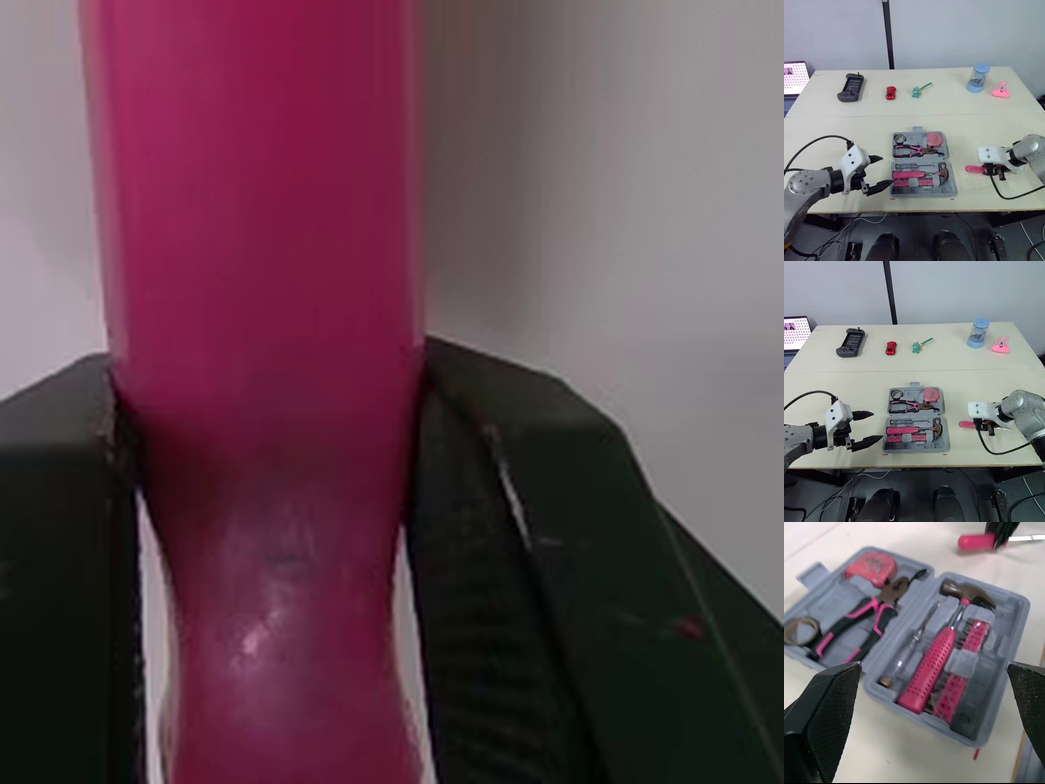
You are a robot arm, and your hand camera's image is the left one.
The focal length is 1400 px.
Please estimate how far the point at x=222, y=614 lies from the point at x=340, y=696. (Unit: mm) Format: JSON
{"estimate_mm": 10}
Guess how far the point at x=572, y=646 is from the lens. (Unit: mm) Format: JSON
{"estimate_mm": 68}
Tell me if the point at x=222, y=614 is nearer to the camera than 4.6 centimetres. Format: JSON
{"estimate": false}
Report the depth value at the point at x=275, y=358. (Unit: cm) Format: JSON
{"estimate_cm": 8.6}
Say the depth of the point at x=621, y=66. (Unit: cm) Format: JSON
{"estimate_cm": 10.4}
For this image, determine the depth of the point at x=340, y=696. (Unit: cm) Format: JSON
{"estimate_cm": 9.5}
